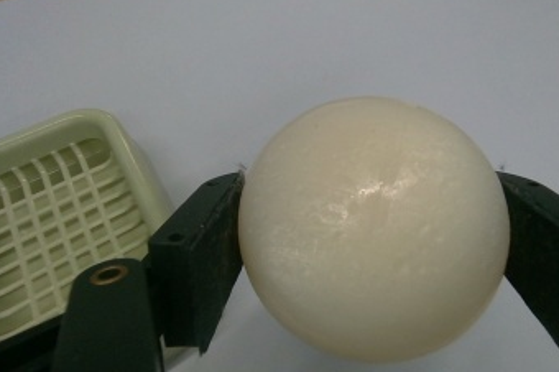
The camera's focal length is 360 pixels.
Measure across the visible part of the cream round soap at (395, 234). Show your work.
Real span ≈ 6.1 cm
Endpoints: (241, 196), (504, 262)
Span in the image = √((504 − 241)² + (262 − 196)²) = 271 px
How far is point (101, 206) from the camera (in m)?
0.169
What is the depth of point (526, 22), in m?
0.274
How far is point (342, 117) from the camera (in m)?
0.084
